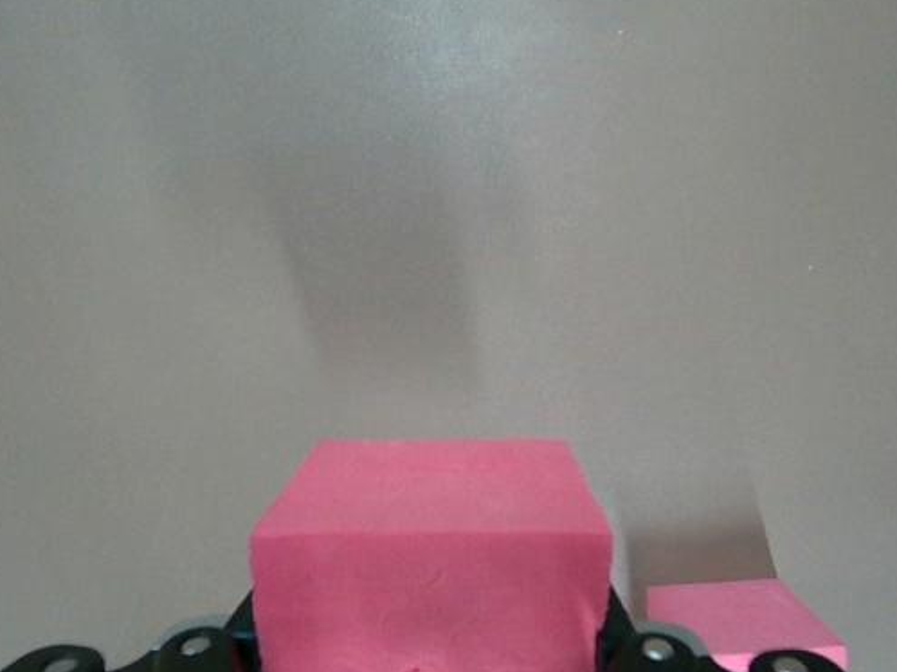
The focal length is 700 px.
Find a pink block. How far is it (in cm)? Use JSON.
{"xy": [431, 575], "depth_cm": 10.9}
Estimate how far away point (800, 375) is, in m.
0.302
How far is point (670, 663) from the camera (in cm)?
9.8
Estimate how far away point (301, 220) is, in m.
0.298
